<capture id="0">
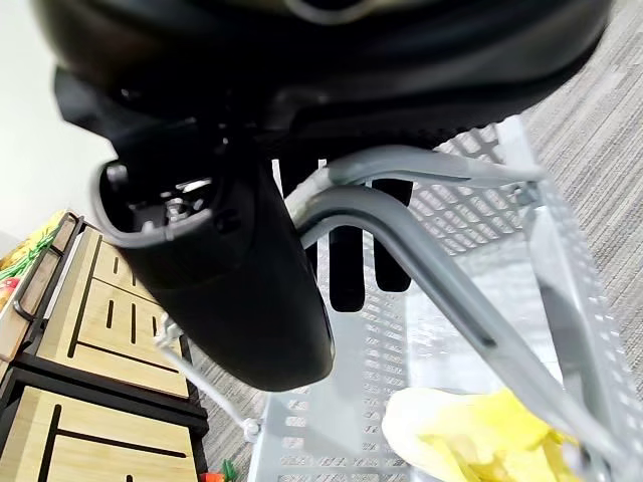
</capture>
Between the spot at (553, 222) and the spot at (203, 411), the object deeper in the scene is the spot at (203, 411).
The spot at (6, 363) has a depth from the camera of 743mm.
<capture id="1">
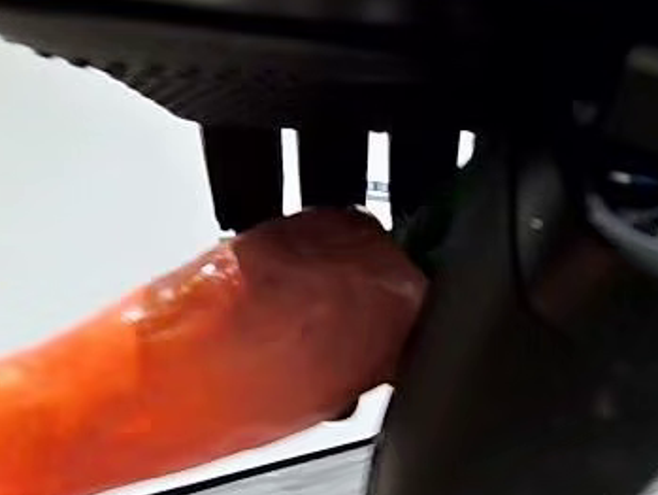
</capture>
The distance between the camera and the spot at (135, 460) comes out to 89mm.
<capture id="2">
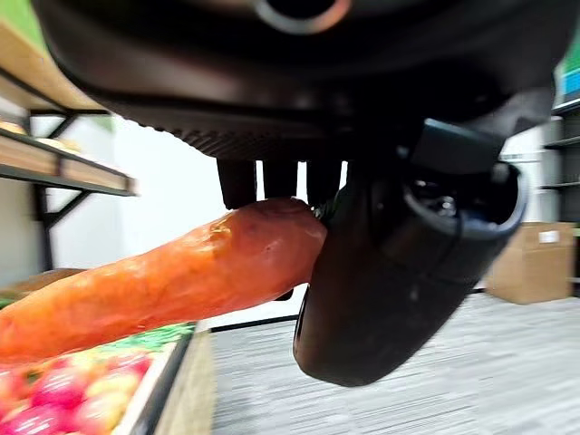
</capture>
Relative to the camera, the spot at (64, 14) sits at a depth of 41mm.
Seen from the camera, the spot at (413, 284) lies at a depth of 61mm.
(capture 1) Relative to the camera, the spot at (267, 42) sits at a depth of 61mm.
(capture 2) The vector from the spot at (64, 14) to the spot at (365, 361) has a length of 97mm.
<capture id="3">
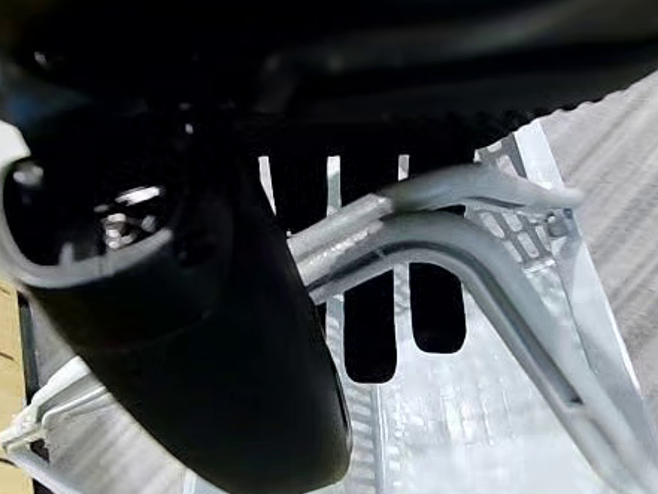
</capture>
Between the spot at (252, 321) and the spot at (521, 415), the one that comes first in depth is the spot at (252, 321).
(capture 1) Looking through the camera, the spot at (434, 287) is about 79mm away.
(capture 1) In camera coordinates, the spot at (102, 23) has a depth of 63mm.
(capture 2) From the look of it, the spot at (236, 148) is 73mm from the camera.
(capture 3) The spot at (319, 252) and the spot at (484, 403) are 334mm apart.
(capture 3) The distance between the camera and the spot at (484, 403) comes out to 363mm.
